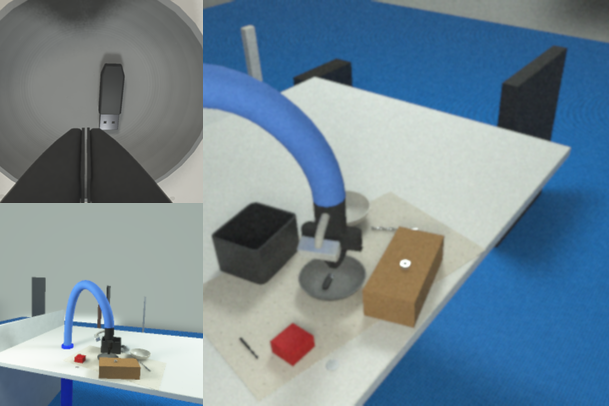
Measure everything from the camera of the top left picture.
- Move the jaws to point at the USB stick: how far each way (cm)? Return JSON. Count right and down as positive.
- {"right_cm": 1.5, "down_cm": -0.2}
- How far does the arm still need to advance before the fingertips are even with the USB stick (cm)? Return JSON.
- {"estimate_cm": 4.0}
